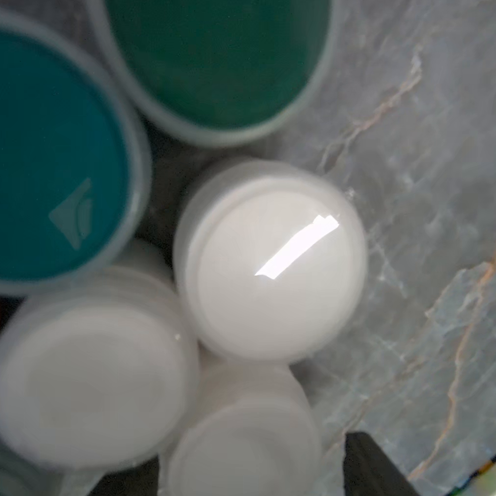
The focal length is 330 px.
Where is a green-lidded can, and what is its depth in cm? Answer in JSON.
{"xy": [0, 160], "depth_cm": 4.1}
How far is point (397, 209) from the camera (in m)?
0.094
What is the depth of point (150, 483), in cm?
8.5
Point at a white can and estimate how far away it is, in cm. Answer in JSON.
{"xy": [91, 362], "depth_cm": 5.2}
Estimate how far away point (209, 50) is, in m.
0.042
